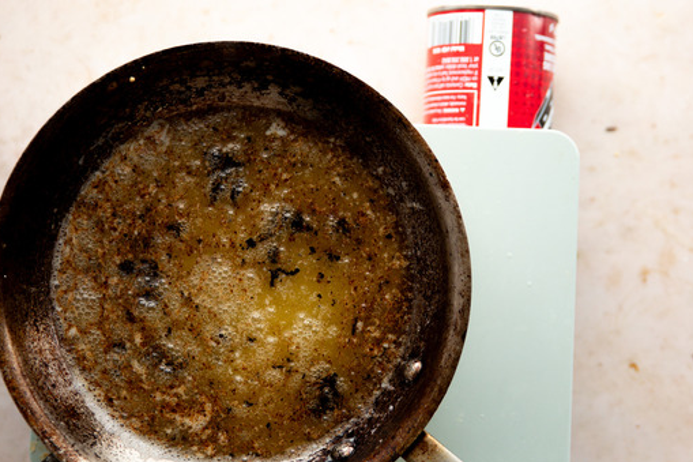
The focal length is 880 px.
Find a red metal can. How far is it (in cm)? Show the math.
Location: (490, 67)
Edge pixels: (428, 68), (556, 64)
Size in the image = √((556 − 428)² + (68 − 64)²) = 128 px
Real size ≈ 7.5 cm
Distance = focal length × real size ÷ size in the image = 880 × 7.5 ÷ 128 = 51.6 cm
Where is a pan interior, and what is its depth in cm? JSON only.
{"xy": [130, 273], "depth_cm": 48.6}
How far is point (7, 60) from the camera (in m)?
0.600
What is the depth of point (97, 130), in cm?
48.5
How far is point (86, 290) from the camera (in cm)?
48.8
